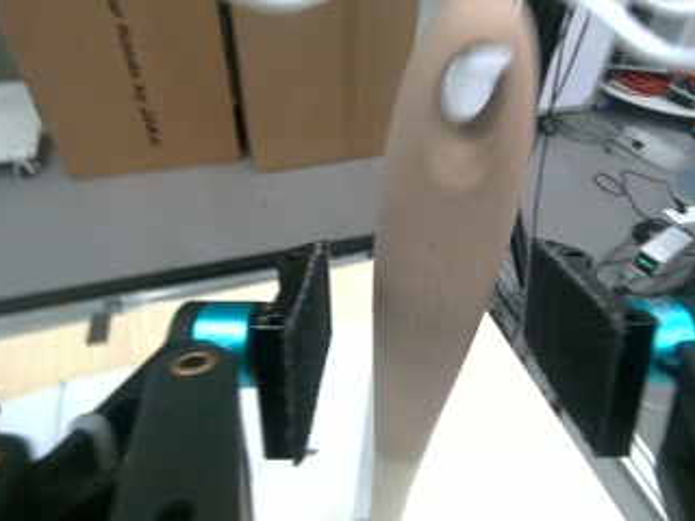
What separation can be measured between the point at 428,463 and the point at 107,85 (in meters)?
1.631

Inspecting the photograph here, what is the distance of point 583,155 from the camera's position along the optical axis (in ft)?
6.880

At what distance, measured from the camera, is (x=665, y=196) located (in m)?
1.879

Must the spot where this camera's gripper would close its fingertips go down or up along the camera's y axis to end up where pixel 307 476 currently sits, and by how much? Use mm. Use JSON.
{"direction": "down", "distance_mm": 181}

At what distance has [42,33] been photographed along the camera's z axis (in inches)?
56.45

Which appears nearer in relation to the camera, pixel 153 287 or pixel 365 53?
pixel 153 287

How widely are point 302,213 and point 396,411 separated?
161.2cm

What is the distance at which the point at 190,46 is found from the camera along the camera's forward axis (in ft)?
5.171

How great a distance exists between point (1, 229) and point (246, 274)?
83.8 centimetres

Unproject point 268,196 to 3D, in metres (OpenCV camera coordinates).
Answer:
(-0.292, -0.238, 1.782)

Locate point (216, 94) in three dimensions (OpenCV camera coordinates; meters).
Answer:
(-0.465, -0.592, 1.713)

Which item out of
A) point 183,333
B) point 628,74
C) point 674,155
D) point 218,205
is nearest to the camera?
point 183,333

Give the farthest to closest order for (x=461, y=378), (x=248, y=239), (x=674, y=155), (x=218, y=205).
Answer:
(x=674, y=155)
(x=218, y=205)
(x=248, y=239)
(x=461, y=378)

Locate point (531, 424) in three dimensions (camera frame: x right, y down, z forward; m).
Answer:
(0.187, 0.167, 0.468)

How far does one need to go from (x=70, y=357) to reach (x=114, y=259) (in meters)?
1.111

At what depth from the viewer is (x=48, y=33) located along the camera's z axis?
143.8 centimetres

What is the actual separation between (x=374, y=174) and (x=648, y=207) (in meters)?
1.116

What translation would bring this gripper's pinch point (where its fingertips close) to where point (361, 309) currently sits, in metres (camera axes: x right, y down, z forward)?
(0.001, 0.053, 0.460)

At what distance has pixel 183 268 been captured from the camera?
1511mm

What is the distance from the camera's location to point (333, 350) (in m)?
0.520

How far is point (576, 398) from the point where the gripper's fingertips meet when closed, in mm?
43

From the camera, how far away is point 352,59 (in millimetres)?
1674

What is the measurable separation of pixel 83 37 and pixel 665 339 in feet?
5.819

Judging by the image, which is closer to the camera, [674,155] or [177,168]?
[177,168]

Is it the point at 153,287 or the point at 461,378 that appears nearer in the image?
the point at 461,378

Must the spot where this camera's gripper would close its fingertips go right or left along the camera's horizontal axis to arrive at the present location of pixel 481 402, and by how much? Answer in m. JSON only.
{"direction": "right", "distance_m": 0.123}

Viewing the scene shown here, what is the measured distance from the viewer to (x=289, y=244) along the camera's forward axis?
63.22 inches
